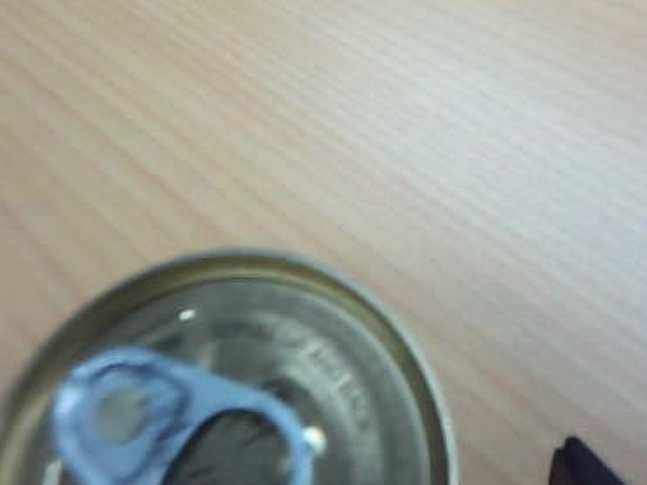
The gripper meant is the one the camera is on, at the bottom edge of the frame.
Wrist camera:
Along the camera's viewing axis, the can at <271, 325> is 10 centimeters out.
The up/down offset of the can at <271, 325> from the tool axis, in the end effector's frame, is 1 centimeter up.
